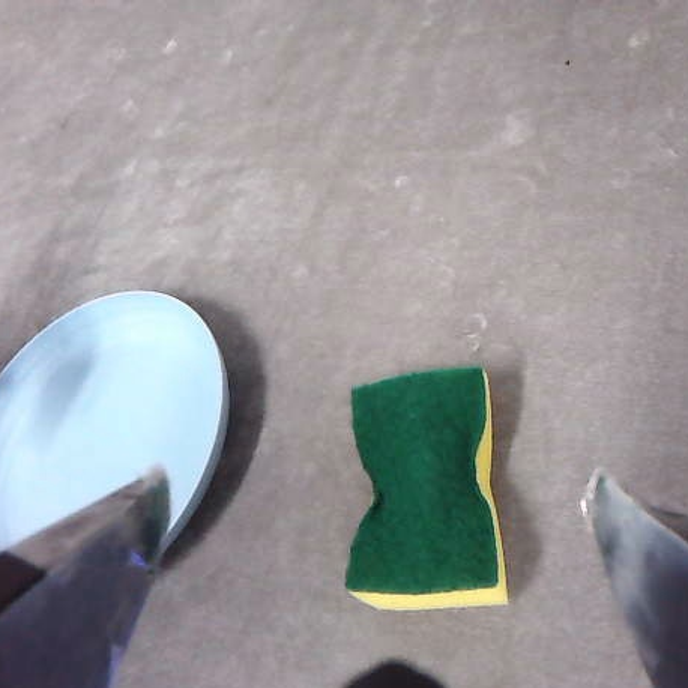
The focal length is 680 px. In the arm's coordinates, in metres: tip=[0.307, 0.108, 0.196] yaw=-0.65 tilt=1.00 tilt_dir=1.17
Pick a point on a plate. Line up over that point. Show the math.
Plate: pixel (86, 427)
Going straight down, the gripper lands at: (537, 654)
Offset right in the image: about -0.264 m
Offset up in the image: about 0.145 m
Image right, in the arm's axes = (cos(yaw), sin(yaw)) = (cos(-0.65), sin(-0.65)) = (0.796, -0.605)
Image up, in the arm's axes = (-sin(yaw), cos(yaw)) = (0.605, 0.796)
Move = offset right * image right + offset up * image up = -0.264 * (0.796, -0.605) + 0.145 * (0.605, 0.796) = (-0.122, 0.275) m
Target = tip + move = (0.307, 0.108) + (-0.122, 0.275) = (0.185, 0.383) m
Length of the move = sqrt((-0.122)^2 + 0.275^2) = 0.301 m
Lined up before moving (within 0.02 m)? 0.301 >= 0.02, so no
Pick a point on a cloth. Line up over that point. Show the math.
Cloth: pixel (424, 482)
Going straight down, the gripper lands at: (537, 654)
Offset right in the image: about -0.034 m
Offset up in the image: about 0.065 m
Image right, in the arm's axes = (cos(yaw), sin(yaw)) = (cos(-0.65), sin(-0.65)) = (0.796, -0.605)
Image up, in the arm's axes = (-sin(yaw), cos(yaw)) = (0.605, 0.796)
Move = offset right * image right + offset up * image up = -0.034 * (0.796, -0.605) + 0.065 * (0.605, 0.796) = (0.012, 0.072) m
Target = tip + move = (0.307, 0.108) + (0.012, 0.072) = (0.319, 0.180) m
Length of the move = sqrt(0.012^2 + 0.072^2) = 0.073 m
Lined up before moving (within 0.02 m)? 0.073 >= 0.02, so no
